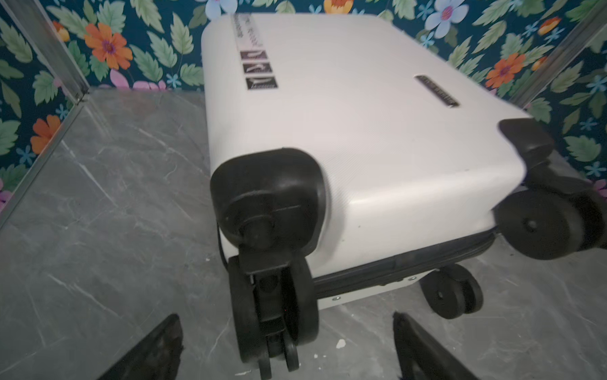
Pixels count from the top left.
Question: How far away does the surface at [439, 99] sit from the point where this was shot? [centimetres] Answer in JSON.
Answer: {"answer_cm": 21.9}

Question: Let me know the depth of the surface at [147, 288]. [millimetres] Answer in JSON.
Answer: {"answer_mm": 295}

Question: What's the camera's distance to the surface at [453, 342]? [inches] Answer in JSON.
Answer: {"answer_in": 12.4}

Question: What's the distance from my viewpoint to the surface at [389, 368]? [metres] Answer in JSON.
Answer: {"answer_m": 0.285}

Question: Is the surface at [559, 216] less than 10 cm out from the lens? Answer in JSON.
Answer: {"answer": false}

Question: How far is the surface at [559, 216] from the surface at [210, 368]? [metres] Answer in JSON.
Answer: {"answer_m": 0.360}

